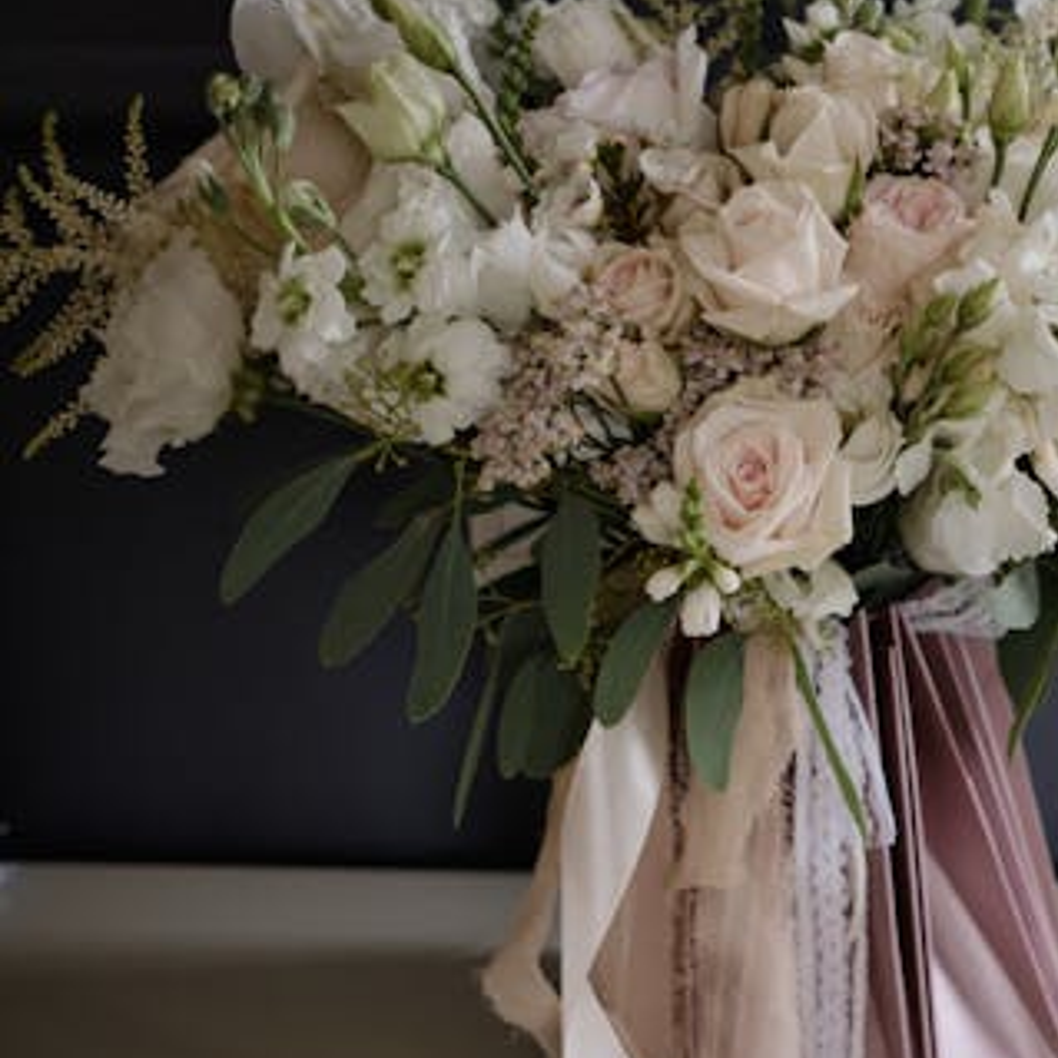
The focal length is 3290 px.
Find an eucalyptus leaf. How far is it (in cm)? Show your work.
Pixel: (442, 628)
Endpoints: (426, 721), (459, 525)
Apparent span = √((459 - 426)² + (721 - 525)²) = 199 px
Actual span ≈ 6.3 cm
Depth = focal length × actual span / apparent span = 3290 × 6.3 / 199 = 104.2 cm
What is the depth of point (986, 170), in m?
1.05
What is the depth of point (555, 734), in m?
1.08
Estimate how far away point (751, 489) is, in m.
1.00
